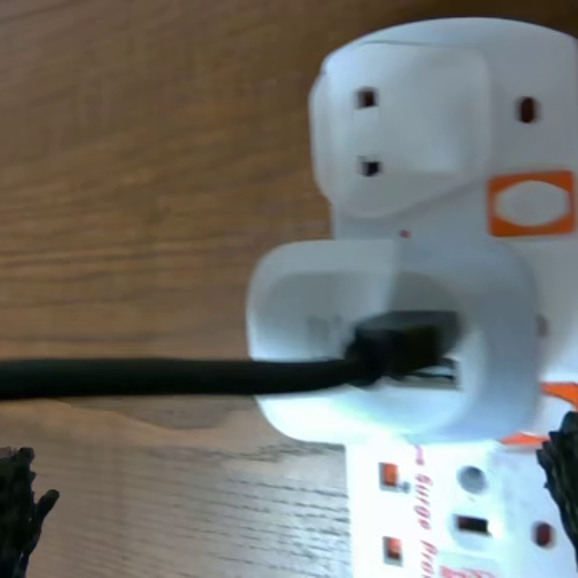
To center on the white adapter at (448, 106), the arm must translate right.
The forward distance from the fingertips along the tool axis to the white adapter at (448, 106) is 71 mm.
